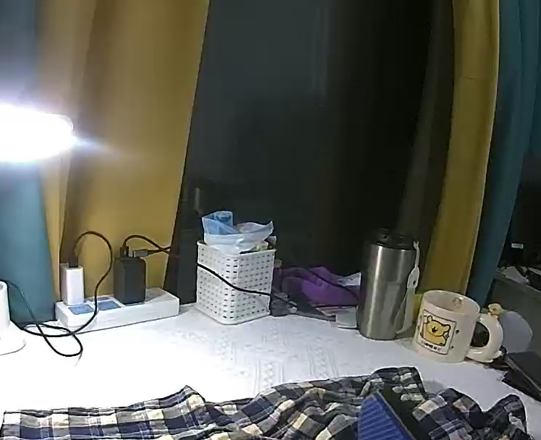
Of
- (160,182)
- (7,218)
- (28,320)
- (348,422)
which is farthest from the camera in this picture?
(160,182)

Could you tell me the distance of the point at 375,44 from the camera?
3.141ft

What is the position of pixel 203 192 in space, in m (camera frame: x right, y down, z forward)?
(-0.109, -0.045, 0.723)

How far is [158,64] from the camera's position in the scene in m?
0.589

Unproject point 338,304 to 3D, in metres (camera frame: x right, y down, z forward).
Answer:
(0.120, 0.143, 0.758)

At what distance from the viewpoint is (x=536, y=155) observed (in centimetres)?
143.4

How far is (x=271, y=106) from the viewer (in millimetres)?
829

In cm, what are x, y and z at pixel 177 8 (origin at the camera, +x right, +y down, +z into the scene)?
(-11.8, -30.5, 57.2)

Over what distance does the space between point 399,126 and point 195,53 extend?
23.45 inches

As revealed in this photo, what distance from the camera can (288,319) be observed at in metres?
0.723

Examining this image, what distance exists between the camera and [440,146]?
39.08 inches

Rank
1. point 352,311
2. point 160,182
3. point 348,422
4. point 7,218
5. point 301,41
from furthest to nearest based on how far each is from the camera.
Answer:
point 301,41, point 352,311, point 160,182, point 7,218, point 348,422

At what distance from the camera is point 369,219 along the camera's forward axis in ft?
3.399

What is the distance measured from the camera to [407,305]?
2.159 ft

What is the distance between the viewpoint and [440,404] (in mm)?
365

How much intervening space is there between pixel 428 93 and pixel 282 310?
0.640 m

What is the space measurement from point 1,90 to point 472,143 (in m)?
0.910

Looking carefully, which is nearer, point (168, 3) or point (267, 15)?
point (168, 3)

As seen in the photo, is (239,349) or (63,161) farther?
(239,349)

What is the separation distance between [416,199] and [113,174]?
0.719 m

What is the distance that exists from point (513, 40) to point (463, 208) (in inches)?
19.05

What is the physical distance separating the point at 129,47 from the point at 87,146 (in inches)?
6.09

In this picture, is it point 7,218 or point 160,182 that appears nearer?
point 7,218
